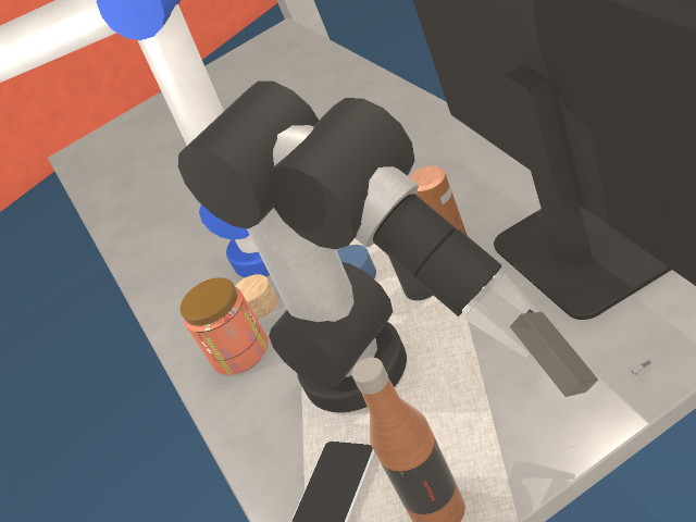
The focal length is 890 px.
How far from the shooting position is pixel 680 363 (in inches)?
38.90

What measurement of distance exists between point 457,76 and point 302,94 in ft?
2.028

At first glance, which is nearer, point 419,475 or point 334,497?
point 419,475

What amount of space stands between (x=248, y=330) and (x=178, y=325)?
205 mm

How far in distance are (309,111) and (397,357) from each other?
34.6 centimetres

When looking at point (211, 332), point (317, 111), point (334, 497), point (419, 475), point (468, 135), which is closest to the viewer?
point (419, 475)

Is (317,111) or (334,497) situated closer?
(334,497)

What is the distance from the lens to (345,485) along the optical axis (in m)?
1.013

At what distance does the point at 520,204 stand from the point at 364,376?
1.874 feet

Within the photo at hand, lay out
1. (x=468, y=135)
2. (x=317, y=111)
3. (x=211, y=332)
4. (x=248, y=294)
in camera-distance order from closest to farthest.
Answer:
(x=211, y=332) → (x=248, y=294) → (x=468, y=135) → (x=317, y=111)

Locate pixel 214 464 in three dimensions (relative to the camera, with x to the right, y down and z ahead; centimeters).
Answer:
(-36.3, 55.5, 241.8)

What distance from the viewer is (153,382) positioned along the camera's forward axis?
277.5 centimetres

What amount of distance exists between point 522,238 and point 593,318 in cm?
18.2

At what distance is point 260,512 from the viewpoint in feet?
3.410

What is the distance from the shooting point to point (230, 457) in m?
1.123

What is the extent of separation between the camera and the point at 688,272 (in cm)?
93.4

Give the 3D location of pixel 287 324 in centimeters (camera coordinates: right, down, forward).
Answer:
(-7.1, 7.5, 104.7)

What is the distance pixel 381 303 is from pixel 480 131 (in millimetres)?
345

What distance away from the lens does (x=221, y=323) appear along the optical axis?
1175mm

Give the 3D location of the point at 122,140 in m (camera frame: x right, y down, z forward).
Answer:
(-0.495, -0.264, 1.950)

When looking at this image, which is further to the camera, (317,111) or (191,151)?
(317,111)

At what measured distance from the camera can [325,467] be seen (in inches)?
41.07

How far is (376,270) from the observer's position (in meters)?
1.298
